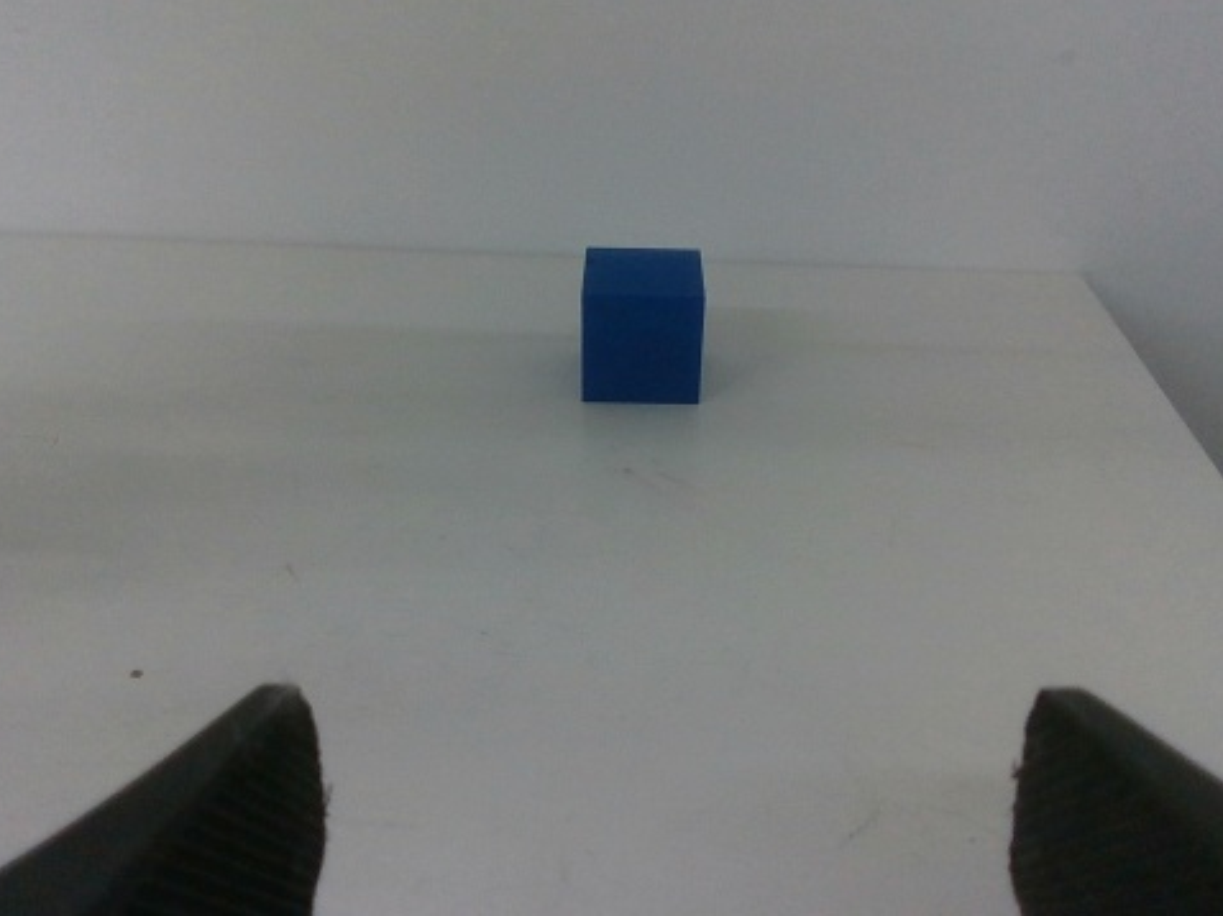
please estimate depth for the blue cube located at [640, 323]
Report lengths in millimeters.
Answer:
~473 millimeters
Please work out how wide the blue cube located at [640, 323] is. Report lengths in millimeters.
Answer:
~49 millimeters
